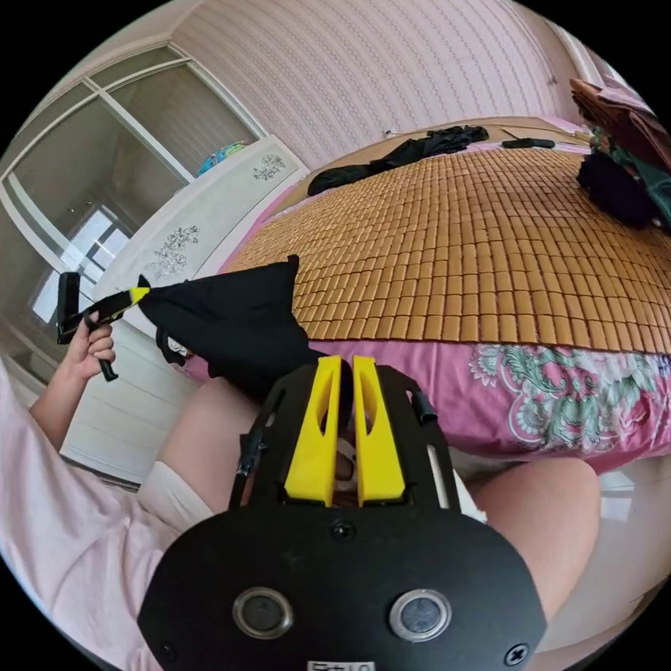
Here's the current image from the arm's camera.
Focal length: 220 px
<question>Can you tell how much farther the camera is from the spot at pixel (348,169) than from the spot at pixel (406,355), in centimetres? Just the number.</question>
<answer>63.6</answer>
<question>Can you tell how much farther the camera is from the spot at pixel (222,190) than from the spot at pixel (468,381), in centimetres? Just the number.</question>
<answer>91.5</answer>
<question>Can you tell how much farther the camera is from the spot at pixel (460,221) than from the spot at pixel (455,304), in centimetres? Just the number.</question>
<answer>9.1</answer>
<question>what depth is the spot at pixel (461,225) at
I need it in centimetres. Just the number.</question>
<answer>34.4</answer>
